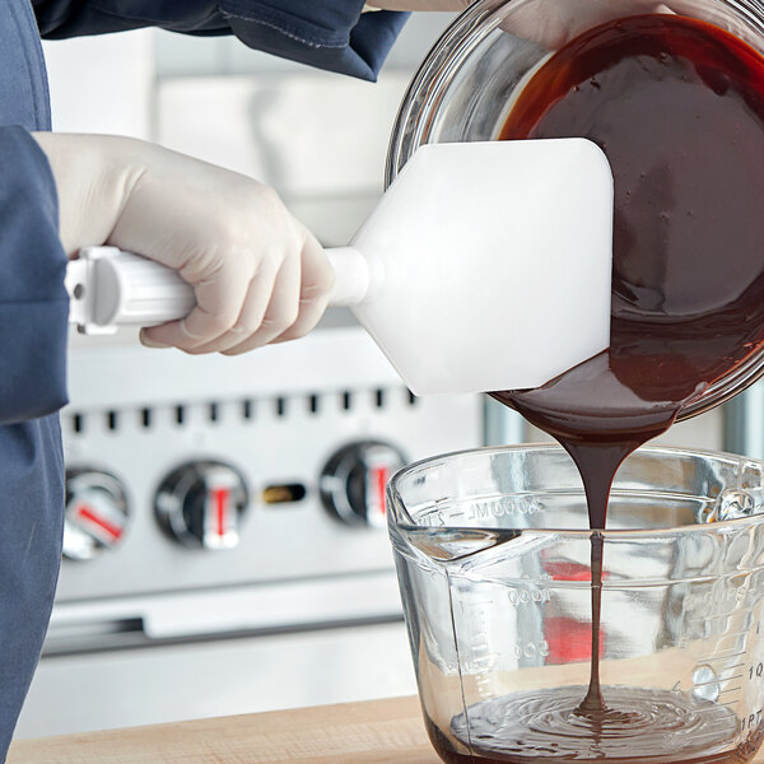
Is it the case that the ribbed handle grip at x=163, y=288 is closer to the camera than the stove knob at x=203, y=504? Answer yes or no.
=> yes
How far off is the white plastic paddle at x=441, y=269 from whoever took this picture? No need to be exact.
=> 90 centimetres
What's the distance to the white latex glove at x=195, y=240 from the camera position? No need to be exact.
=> 84 centimetres
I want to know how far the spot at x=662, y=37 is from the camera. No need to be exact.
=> 100 centimetres
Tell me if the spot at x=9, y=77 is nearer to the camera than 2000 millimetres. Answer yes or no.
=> yes
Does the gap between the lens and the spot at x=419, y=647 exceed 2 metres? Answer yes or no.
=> no
